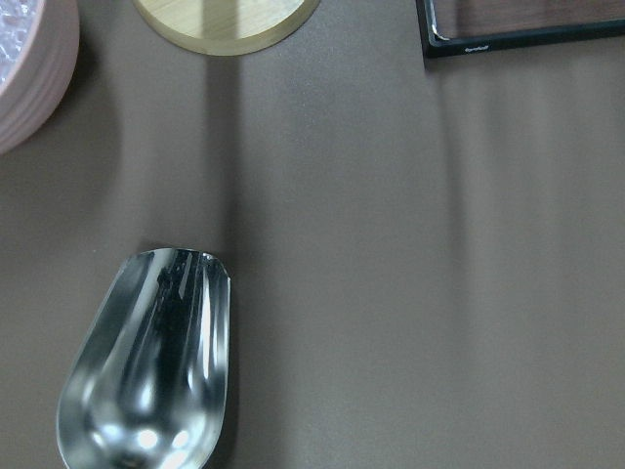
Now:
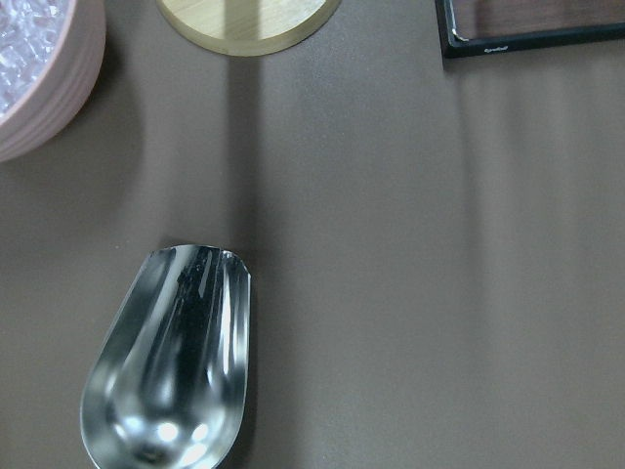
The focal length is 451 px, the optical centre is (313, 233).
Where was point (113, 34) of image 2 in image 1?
[88, 33]
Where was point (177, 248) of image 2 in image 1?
[155, 252]
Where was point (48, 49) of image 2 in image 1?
[19, 48]
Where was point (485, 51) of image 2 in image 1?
[466, 50]
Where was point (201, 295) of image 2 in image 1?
[181, 298]
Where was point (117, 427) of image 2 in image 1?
[95, 435]
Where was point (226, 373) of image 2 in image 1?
[206, 378]
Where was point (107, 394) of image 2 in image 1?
[85, 401]
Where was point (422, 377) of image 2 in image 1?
[405, 379]
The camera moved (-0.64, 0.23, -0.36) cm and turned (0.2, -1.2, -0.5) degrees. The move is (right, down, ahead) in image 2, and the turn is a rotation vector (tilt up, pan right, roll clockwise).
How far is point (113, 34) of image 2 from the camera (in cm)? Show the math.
Same point in image 1: (88, 33)
Lens distortion: small
With the camera's turn undone = (88, 33) rotated by (-0.2, 1.2, 0.5) degrees = (102, 35)
Shift in x = 102 - 113 = -11 px
Pixels from centre = 102 - 313 = -211 px
Depth = (focal length * move right - pixels from centre * move ahead) / shift = (451 * (-0.64) - (-211) * (-0.36)) / (-11) = (-288.64 - 75.96) / (-11) = -364.6 / (-11) = 33.1 cm
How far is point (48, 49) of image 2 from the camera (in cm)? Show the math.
Same point in image 1: (19, 48)
Lens distortion: small
With the camera's turn undone = (19, 48) rotated by (-0.2, 1.2, 0.5) degrees = (34, 50)
Shift in x = 34 - 48 = -14 px
Pixels from centre = 34 - 313 = -279 px
Depth = (focal length * move right - pixels from centre * move ahead) / shift = (451 * (-0.64) - (-279) * (-0.36)) / (-14) = (-288.64 - 100.44) / (-14) = -389.08 / (-14) = 27.8 cm
